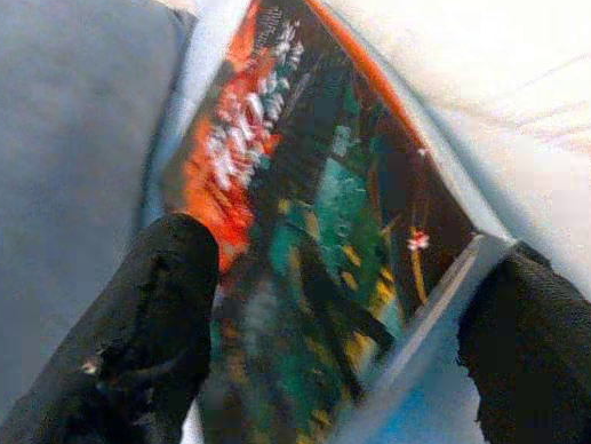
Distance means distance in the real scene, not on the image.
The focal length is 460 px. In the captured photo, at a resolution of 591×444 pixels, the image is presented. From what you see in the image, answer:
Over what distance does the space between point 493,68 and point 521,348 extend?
0.10 metres

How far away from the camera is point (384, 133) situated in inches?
4.77

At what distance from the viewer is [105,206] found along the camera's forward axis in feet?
0.86

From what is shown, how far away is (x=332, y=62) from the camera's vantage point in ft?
0.51

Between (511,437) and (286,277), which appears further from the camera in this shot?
(286,277)

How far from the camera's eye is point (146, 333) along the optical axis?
0.07m

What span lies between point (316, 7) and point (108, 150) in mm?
158

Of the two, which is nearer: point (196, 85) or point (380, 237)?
point (380, 237)

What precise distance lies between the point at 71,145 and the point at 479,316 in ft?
0.78

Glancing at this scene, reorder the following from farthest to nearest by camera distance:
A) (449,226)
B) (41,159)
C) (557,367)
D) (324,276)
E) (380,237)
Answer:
1. (41,159)
2. (324,276)
3. (380,237)
4. (449,226)
5. (557,367)

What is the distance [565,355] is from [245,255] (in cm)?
12.7

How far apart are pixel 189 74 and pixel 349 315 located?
0.26m

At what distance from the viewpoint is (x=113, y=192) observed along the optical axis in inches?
10.60

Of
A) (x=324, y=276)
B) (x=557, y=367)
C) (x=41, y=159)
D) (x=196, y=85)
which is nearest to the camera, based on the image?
(x=557, y=367)

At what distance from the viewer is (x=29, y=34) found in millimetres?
266

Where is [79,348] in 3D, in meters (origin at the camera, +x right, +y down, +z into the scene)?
(-0.029, 0.017, 0.062)

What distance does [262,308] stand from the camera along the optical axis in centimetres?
16.0

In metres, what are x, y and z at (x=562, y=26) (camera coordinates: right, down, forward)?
(0.074, -0.054, 0.127)

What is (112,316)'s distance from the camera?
0.07 metres

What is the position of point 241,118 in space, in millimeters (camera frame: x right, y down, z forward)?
(-25, -47, 212)

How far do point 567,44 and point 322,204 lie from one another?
0.08 meters

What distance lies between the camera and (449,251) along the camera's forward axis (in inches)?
3.42

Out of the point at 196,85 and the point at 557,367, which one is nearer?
the point at 557,367
